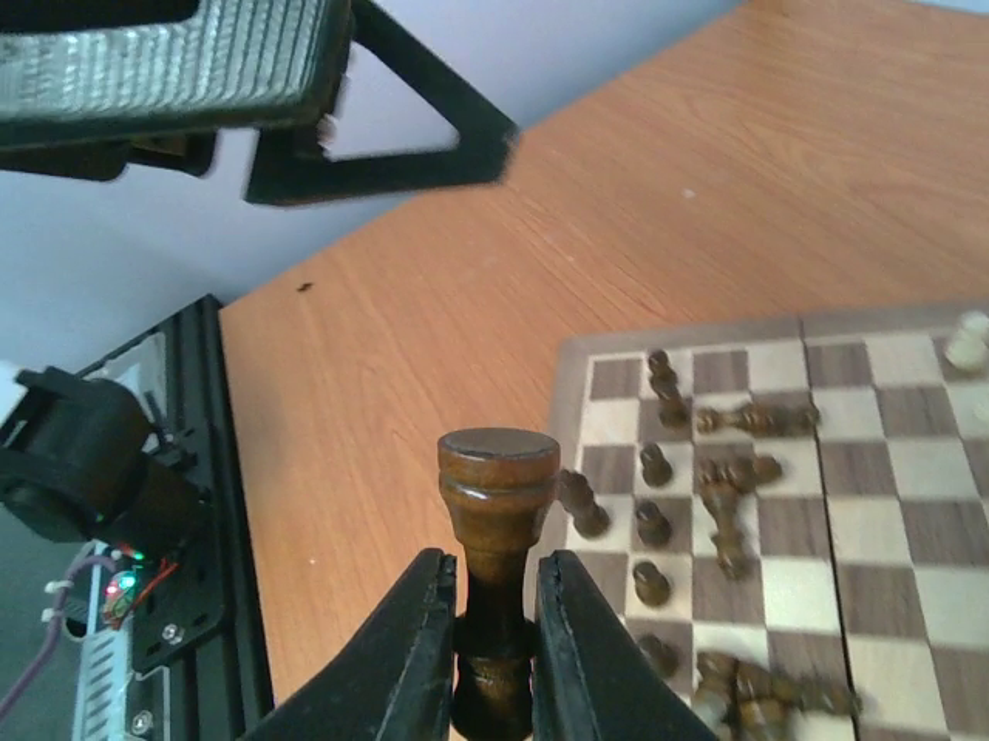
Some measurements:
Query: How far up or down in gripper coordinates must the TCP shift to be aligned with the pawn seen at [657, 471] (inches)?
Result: For the arm to point straight at the pawn seen at [657, 471], its up/down shift in the gripper frame is 4.5 in down.
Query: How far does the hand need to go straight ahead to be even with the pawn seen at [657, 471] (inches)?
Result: Moving straight along its axis, the tool tip reaches the level of the pawn seen at [657, 471] after 6.9 in.
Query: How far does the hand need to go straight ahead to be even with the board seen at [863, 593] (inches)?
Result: Moving straight along its axis, the tool tip reaches the level of the board seen at [863, 593] after 4.3 in.
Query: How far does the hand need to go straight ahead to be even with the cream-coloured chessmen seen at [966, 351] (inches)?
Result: Moving straight along its axis, the tool tip reaches the level of the cream-coloured chessmen seen at [966, 351] after 7.5 in.
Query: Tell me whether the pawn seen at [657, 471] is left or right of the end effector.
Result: Compared with the jaws, the pawn seen at [657, 471] is off to the right.
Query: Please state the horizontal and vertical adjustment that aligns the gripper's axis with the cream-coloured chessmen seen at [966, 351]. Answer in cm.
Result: The alignment correction needed for the cream-coloured chessmen seen at [966, 351] in the tool frame is 22.3 cm right and 5.3 cm down.
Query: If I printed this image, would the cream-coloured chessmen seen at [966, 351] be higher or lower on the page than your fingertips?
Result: The cream-coloured chessmen seen at [966, 351] is higher in the image.
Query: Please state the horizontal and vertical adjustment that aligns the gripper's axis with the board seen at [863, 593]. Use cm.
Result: In gripper coordinates, pointing the fingers straight at the board seen at [863, 593] calls for a shift of 15.0 cm right and 12.5 cm down.
